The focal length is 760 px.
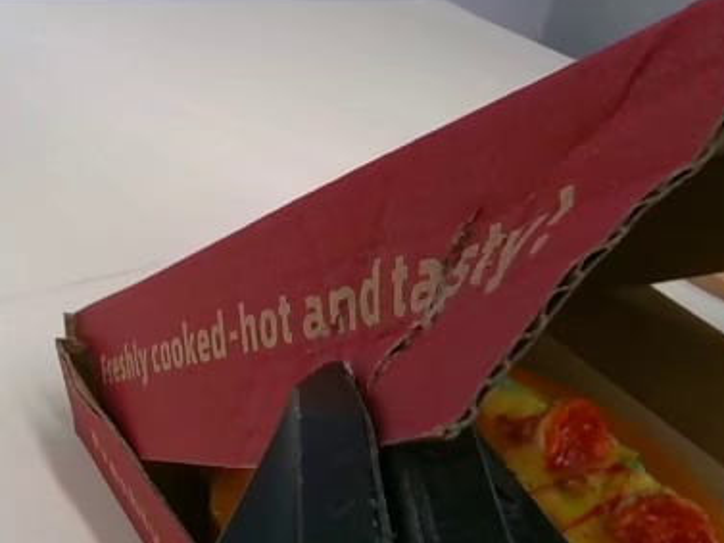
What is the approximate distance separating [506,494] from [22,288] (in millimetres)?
257

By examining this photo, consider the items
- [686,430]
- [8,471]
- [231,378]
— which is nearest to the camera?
[231,378]

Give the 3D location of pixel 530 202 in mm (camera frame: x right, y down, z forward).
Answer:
(17, -7, 81)

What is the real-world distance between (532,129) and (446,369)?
0.027 meters

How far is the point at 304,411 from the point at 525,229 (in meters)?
0.029

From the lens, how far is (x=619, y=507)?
0.690 feet

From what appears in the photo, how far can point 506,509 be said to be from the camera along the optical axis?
67mm

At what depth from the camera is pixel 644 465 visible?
24.8cm

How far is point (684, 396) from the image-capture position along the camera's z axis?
29.0cm

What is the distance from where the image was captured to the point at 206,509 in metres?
0.195

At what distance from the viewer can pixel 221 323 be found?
13.4 centimetres

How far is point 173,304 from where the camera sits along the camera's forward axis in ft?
0.494

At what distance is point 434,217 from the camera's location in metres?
0.092

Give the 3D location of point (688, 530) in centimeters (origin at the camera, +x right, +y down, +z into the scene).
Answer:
(8.5, 6.8, 20.2)

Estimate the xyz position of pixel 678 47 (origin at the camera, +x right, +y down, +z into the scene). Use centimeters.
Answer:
(2.8, -2.0, 7.2)

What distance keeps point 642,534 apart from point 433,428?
6.15 inches

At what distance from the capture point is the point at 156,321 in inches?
6.23

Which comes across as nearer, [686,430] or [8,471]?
[8,471]

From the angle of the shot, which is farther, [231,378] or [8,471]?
[8,471]

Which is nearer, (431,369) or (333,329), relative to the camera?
(431,369)

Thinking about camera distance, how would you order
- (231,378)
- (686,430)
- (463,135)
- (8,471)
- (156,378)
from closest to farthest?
1. (463,135)
2. (231,378)
3. (156,378)
4. (8,471)
5. (686,430)
